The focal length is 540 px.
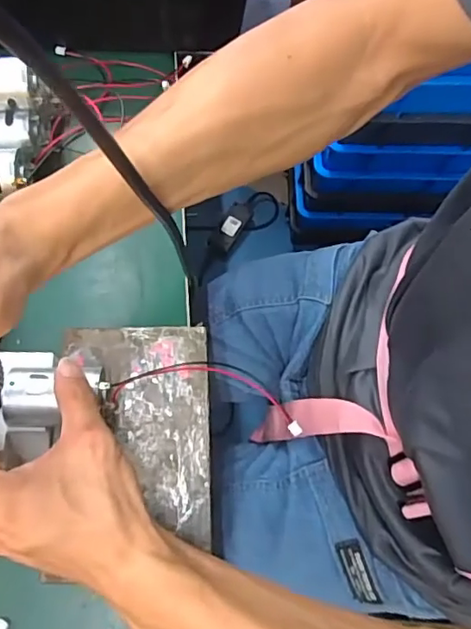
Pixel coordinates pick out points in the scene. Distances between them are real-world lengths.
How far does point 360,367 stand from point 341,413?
0.167 ft

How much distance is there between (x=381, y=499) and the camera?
0.474 m

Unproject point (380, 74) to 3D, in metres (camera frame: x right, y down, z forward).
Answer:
(0.076, -0.130, 0.284)

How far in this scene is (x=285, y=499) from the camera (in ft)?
1.650

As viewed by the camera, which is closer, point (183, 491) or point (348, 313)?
point (183, 491)

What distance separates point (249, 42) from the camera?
0.258 m

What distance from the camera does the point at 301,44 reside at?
263 mm

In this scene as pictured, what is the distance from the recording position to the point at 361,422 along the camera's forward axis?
1.492ft

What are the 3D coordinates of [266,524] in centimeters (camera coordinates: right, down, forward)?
(2.2, 17.2, 50.2)

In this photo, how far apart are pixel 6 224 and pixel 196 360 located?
19.2cm

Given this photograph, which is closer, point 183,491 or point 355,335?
point 183,491

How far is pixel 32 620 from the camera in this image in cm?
33.0

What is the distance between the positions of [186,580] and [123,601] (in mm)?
31

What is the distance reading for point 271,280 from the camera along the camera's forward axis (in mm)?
573

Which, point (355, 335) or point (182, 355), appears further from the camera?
point (355, 335)

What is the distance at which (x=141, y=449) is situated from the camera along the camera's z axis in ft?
1.152

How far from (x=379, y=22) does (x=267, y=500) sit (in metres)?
0.394

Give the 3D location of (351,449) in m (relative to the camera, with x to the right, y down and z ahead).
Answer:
(0.091, 0.105, 0.487)

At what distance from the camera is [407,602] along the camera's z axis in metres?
0.504

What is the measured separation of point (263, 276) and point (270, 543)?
0.245 metres

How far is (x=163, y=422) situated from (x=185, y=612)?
11.0 cm
